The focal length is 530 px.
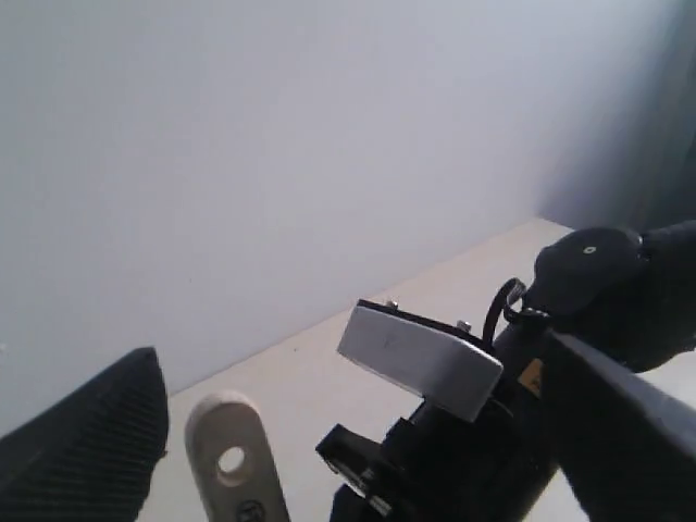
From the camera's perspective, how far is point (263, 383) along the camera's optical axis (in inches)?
22.95

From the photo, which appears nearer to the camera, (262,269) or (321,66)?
(321,66)

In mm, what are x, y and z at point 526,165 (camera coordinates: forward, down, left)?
(874, -115, -294)

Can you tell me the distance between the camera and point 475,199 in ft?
2.658

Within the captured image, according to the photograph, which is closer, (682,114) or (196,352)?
(196,352)

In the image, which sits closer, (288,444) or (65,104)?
(65,104)

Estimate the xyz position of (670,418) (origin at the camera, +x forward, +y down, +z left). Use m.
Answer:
(0.081, 0.027, -0.049)

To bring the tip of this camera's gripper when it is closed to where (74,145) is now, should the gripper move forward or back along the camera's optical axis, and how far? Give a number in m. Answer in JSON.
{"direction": "forward", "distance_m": 0.266}

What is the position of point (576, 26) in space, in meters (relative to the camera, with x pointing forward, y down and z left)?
(0.793, -0.308, -0.338)

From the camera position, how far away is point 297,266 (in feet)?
1.989

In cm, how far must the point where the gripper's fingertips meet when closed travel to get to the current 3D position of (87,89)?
34.1

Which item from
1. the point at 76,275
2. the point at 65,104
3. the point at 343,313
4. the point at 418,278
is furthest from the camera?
the point at 418,278

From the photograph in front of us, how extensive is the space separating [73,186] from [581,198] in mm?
961

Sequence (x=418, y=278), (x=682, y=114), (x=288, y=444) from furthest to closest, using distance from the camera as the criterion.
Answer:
(x=682, y=114), (x=418, y=278), (x=288, y=444)

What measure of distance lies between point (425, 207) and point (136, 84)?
1.412 ft

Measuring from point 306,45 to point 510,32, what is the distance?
33.1 centimetres

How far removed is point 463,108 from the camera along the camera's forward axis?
695mm

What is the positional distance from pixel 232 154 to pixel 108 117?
11.5 cm

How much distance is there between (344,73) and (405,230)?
9.97 inches

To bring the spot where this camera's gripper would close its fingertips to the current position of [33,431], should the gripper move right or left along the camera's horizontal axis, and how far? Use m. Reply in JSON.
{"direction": "left", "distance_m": 0.050}

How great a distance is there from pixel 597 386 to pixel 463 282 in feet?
2.330

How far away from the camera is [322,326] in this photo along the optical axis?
2.243 feet

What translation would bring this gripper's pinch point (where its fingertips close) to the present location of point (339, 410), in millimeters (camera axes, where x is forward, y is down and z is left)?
(431, 146, 8)

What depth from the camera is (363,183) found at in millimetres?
624

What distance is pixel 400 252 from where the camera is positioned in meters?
0.738

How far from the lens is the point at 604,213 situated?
47.76 inches

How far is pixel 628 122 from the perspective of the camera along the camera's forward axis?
3.519 ft
